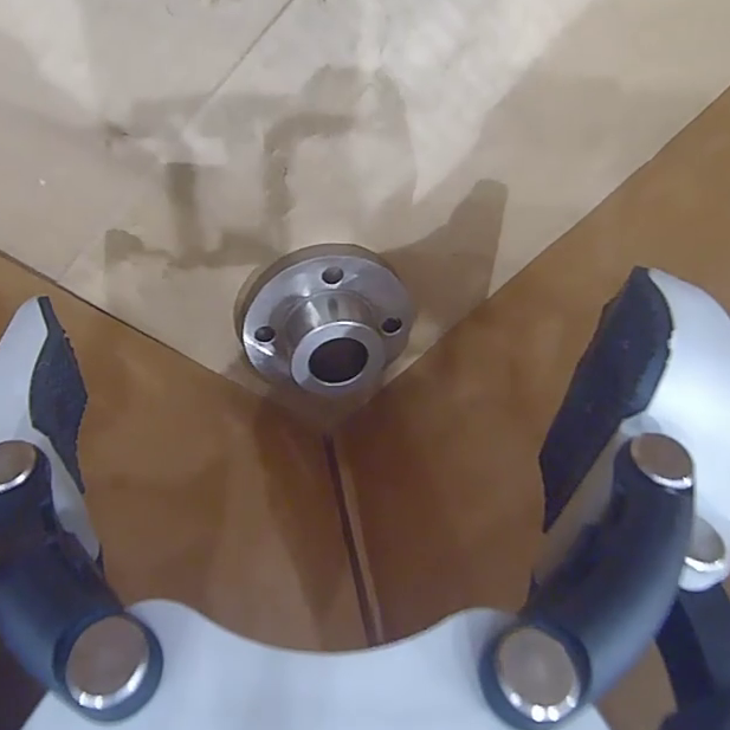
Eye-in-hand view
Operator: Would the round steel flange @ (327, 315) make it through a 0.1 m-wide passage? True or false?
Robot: true
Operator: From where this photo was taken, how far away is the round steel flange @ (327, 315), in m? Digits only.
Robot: 0.203
